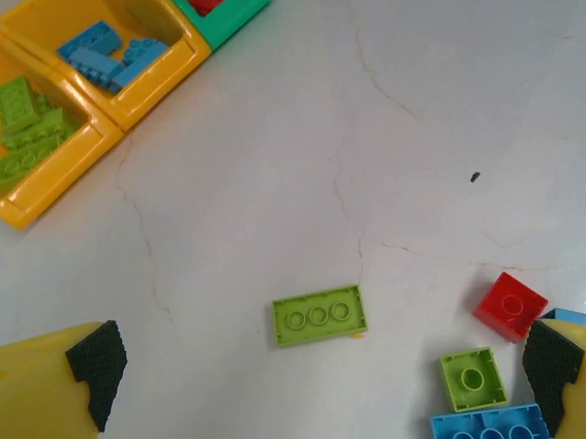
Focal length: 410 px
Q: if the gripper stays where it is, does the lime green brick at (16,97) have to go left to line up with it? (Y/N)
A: N
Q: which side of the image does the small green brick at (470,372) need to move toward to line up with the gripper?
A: left
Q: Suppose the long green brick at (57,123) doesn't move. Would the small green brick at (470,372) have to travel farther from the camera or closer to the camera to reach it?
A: farther
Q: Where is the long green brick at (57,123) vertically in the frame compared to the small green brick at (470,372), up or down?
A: up
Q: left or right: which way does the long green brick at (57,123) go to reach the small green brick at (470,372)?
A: right
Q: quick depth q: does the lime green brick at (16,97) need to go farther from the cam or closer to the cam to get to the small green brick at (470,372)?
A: closer
